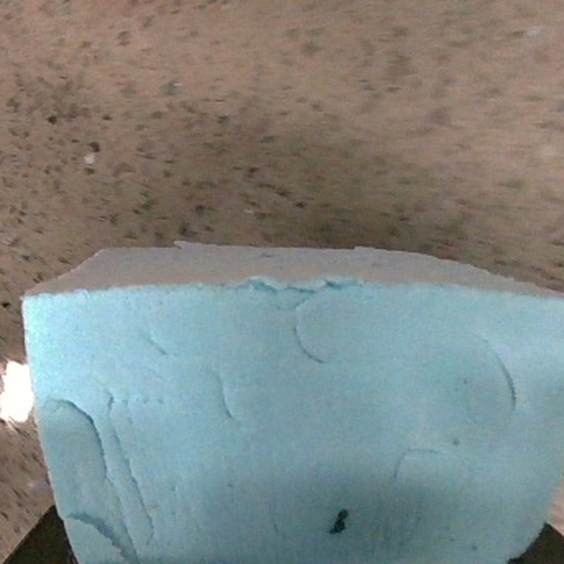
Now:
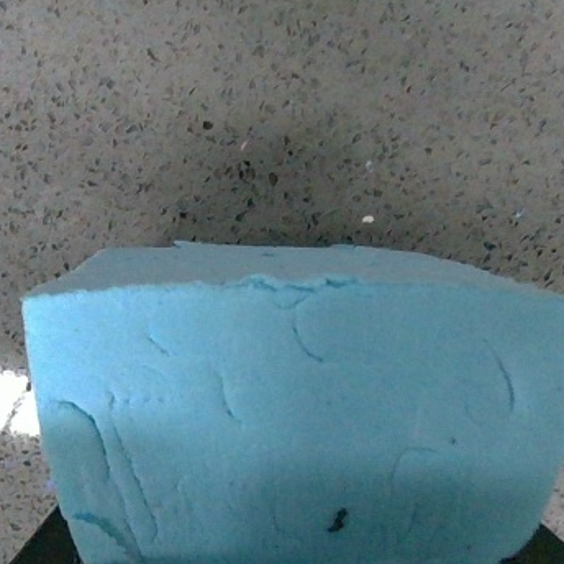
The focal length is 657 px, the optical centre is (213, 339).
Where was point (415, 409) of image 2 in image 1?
moved
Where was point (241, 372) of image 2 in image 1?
moved
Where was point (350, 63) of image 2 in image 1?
out of view
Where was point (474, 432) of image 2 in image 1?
moved
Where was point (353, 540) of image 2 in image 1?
moved
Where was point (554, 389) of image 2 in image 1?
moved
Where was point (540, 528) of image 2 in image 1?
on the gripper
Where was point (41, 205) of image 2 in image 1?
out of view
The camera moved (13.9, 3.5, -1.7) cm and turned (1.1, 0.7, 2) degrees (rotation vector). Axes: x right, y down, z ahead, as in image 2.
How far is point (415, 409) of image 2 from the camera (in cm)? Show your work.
Match in image 1: it moved, so can't triangulate
Depth by eye ≈ 6.7 cm
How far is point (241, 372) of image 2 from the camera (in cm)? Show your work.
Match in image 1: it moved, so can't triangulate
Depth by eye ≈ 6.6 cm
